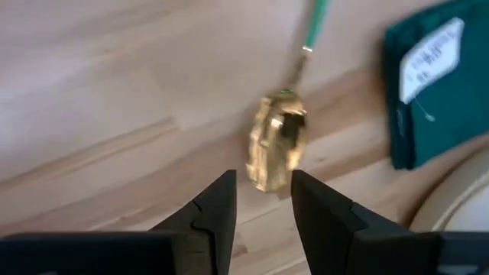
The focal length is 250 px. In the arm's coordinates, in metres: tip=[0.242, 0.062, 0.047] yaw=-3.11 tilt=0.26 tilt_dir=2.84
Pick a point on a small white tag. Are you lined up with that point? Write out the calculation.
Small white tag: at (432, 59)
Where the gripper would land: (238, 129)
Gap right in the picture ≈ 0.128 m
Gap up in the picture ≈ 0.043 m
Picture right, in the arm's axes = (cos(yaw), sin(yaw)) = (cos(-3.11), sin(-3.11)) = (-1.000, -0.032)
Picture up, in the arm's axes = (-sin(yaw), cos(yaw)) = (0.032, -1.000)
Move = gap right × picture right + gap up × picture up = 0.128 × (-1.000, -0.032) + 0.043 × (0.032, -1.000) = (-0.127, -0.047) m
Target = tip + move = (0.242, 0.062) + (-0.127, -0.047) = (0.115, 0.015) m
Distance to move = √((-0.127)² + (-0.047)²) = 0.135 m
Lined up (within 0.02 m)? 0.135 ≥ 0.02, so no
